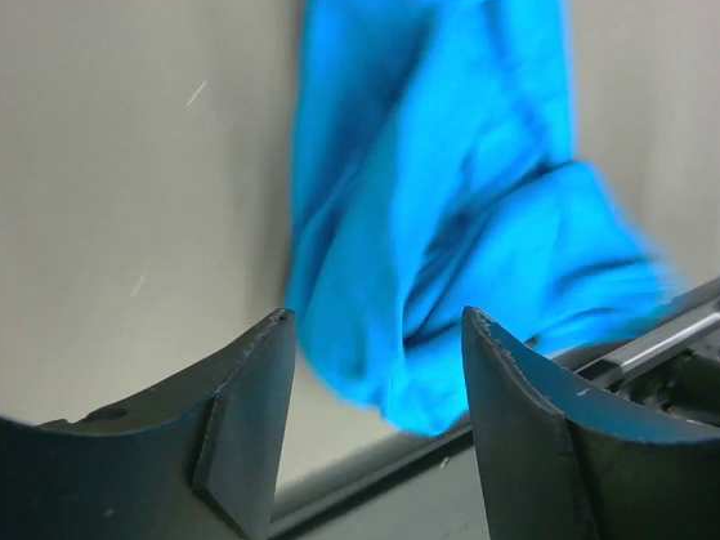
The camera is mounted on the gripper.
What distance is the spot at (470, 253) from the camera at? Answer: about 11 inches
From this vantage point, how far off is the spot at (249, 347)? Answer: about 4 inches
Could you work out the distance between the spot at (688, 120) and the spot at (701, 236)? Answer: about 5 inches
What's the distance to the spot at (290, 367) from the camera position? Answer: about 6 inches
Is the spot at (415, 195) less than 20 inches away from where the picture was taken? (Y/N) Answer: Y
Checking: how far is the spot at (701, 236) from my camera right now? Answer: about 18 inches
